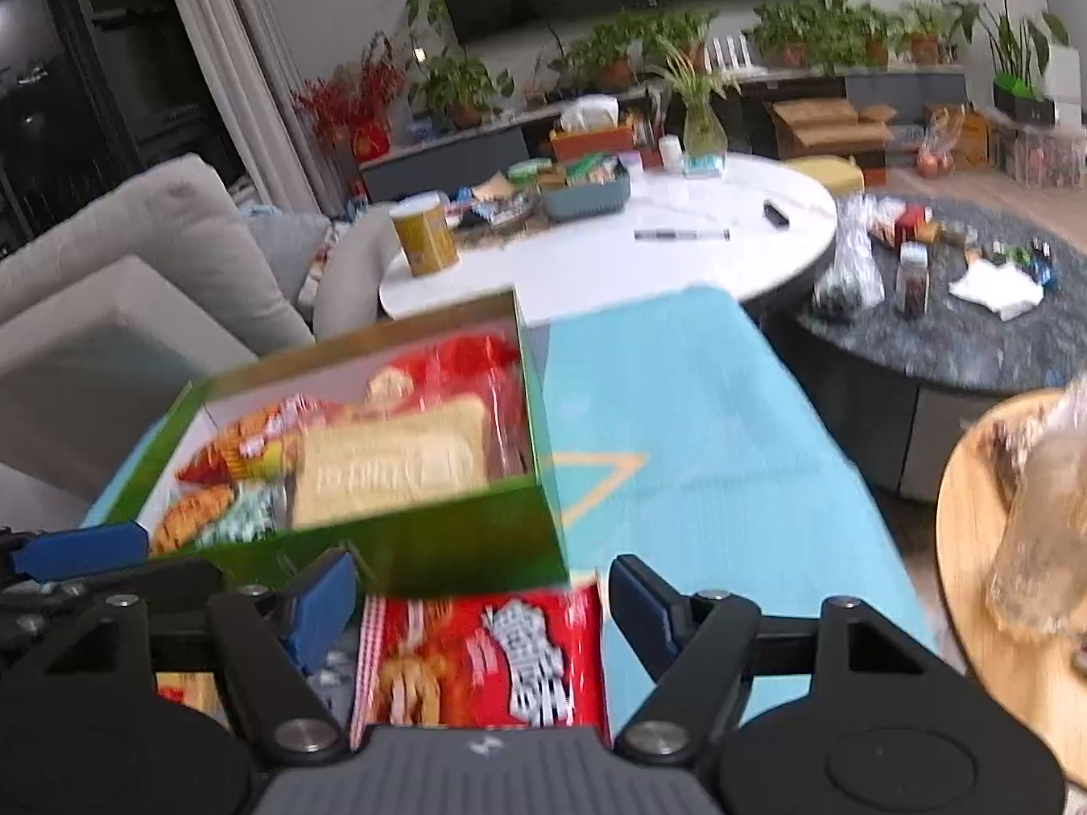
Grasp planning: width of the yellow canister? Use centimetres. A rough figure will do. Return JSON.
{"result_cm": 8}

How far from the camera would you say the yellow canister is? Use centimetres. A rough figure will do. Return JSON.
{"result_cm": 90}

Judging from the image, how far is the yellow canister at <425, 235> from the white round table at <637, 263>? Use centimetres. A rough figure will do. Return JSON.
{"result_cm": 34}

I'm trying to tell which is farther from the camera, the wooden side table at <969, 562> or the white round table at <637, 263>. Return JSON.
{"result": "white round table"}

